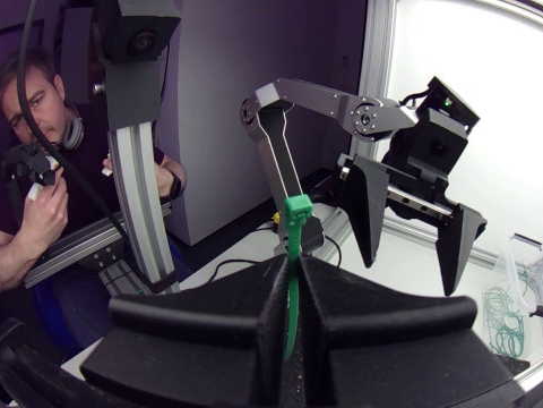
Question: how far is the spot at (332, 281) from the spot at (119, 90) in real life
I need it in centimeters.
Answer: 16.7

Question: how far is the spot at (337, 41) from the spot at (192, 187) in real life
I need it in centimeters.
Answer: 215.7

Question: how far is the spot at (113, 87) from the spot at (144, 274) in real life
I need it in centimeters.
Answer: 17.9

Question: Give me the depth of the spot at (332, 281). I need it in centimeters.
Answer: 6.6

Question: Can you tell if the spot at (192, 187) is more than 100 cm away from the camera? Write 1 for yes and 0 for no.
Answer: 1

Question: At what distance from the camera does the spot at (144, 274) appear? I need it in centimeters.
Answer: 23.3

